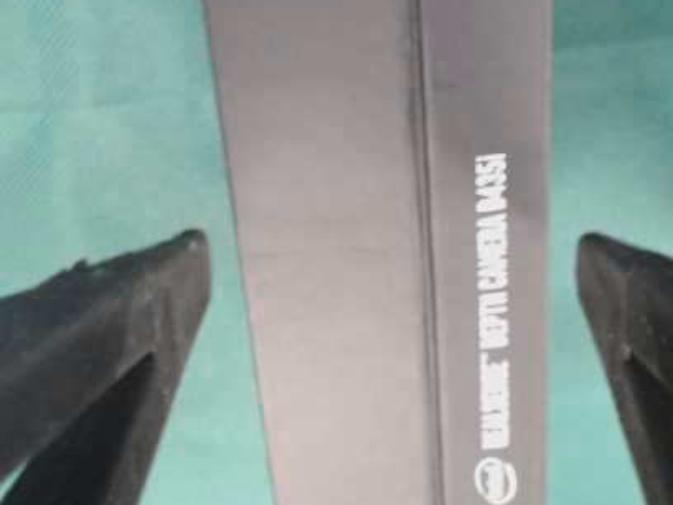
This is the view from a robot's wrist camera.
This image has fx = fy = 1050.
The camera is separated from the black box at (381,203) by 16.1 cm.
The camera is separated from point (47,241) by 26.3 cm.
The camera is separated from point (462,446) by 18.4 cm.
The camera is separated from point (573,283) by 27.6 cm.
The camera is separated from point (350,373) by 17.5 cm.
The camera is separated from point (477,68) by 15.2 cm.
In camera coordinates, point (32,14) has a depth of 23.5 cm.
The distance between the camera and point (12,268) comes out to 26.6 cm.
